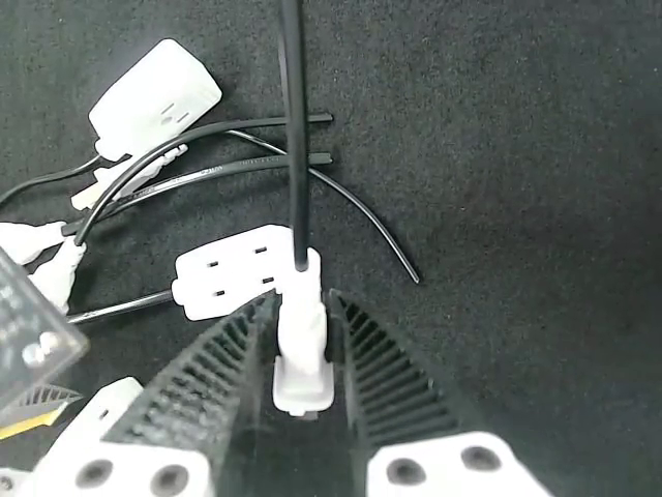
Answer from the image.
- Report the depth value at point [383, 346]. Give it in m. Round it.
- 0.11 m
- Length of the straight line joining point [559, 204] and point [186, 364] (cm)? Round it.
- 14 cm
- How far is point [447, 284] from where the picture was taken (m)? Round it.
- 0.18 m
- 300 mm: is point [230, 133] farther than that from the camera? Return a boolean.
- false
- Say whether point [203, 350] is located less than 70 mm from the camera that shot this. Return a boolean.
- false
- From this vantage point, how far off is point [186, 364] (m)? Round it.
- 0.10 m
